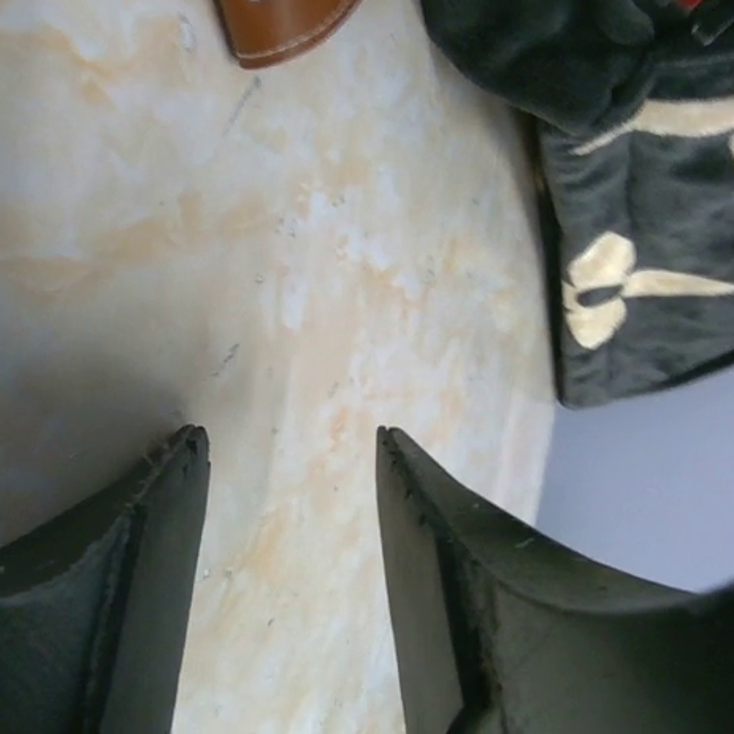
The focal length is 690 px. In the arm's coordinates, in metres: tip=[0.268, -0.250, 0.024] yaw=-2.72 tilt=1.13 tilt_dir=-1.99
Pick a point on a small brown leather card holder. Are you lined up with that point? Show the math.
Small brown leather card holder: pixel (284, 8)
Spot straight below the gripper: (213, 426)
Error right in the picture ≈ 0.005 m
Error up in the picture ≈ 0.089 m
Picture right, in the arm's axes = (cos(yaw), sin(yaw)) = (cos(-2.72), sin(-2.72)) = (-0.912, -0.409)
Picture up, in the arm's axes = (-sin(yaw), cos(yaw)) = (0.409, -0.912)
Move = error right × picture right + error up × picture up = 0.005 × (-0.912, -0.409) + 0.089 × (0.409, -0.912) = (0.032, -0.083) m
Target = tip + move = (0.268, -0.250) + (0.032, -0.083) = (0.300, -0.333) m
Length of the move = √(0.032² + (-0.083)²) = 0.089 m
Lined up (within 0.02 m)? 0.089 ≥ 0.02, so no
